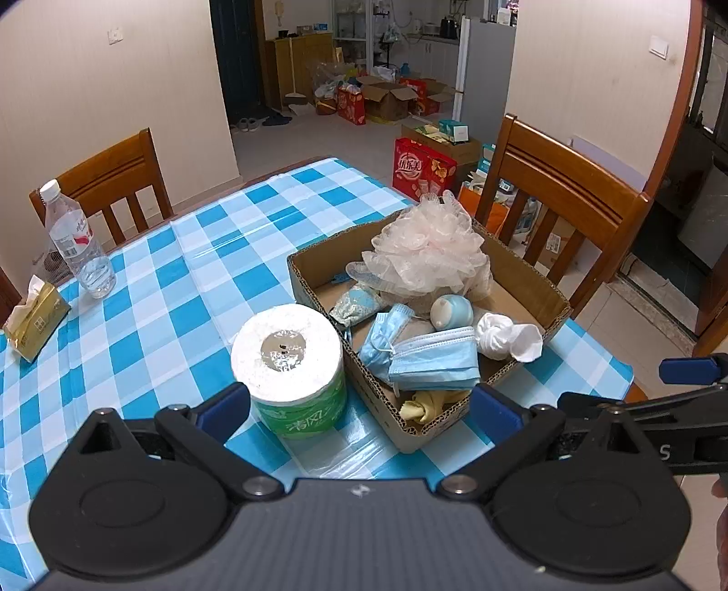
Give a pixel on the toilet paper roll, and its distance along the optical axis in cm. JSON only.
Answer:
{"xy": [287, 359], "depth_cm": 27.4}

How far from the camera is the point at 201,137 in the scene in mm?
1706

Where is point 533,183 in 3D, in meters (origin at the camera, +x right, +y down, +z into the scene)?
(0.381, -0.269, 0.651)

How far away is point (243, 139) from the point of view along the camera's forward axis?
8.766 feet

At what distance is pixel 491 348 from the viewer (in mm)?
318

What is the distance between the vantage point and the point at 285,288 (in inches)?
18.07

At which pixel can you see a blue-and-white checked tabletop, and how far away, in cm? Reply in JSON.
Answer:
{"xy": [181, 281], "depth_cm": 47.2}

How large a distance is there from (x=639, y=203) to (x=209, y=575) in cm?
71.0

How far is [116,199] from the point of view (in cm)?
70.6

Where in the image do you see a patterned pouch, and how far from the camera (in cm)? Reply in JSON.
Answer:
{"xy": [356, 305], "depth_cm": 38.4}

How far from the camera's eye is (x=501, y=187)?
1.511 meters

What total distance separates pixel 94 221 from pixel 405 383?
211.0cm

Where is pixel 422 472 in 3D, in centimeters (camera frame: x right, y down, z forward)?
(6.0, 16.4, 30.1)

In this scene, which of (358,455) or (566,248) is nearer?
(358,455)

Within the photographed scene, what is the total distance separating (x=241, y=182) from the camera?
6.856 feet

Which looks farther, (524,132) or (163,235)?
(524,132)

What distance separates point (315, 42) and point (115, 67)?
2428 millimetres

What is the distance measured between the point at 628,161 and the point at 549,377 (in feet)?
4.697

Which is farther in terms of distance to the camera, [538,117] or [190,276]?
[538,117]

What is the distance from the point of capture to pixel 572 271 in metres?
1.543
